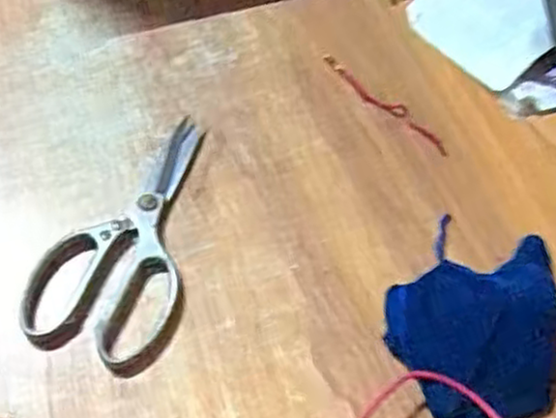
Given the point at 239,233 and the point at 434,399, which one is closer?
the point at 434,399

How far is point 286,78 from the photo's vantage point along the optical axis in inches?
27.22

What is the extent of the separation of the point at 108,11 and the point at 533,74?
0.415 metres

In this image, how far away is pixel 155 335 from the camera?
545 millimetres

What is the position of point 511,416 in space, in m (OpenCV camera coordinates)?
(0.164, 0.146, 0.523)

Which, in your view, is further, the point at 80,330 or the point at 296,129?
the point at 296,129

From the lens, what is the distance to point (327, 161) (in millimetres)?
643

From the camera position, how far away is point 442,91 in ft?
2.232

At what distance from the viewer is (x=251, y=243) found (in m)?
0.592

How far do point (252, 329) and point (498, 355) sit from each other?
0.178 meters

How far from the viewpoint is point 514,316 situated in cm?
53.4

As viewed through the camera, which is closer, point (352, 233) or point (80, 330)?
point (80, 330)

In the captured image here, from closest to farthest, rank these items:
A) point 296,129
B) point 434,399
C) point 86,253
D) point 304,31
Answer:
point 434,399, point 86,253, point 296,129, point 304,31

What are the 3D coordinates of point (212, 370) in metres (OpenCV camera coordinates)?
(-0.047, 0.115, 0.536)

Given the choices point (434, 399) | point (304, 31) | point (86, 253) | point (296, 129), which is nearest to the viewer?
point (434, 399)

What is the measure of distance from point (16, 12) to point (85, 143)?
18.2cm

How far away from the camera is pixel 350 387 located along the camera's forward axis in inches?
20.93

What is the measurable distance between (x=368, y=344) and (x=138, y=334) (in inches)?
6.57

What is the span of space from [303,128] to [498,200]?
18.0 cm

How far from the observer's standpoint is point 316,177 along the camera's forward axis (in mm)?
633

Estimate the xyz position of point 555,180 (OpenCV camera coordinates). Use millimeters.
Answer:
(238, -24, 633)

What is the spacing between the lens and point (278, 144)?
65.3 centimetres

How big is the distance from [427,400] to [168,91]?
35.2 centimetres
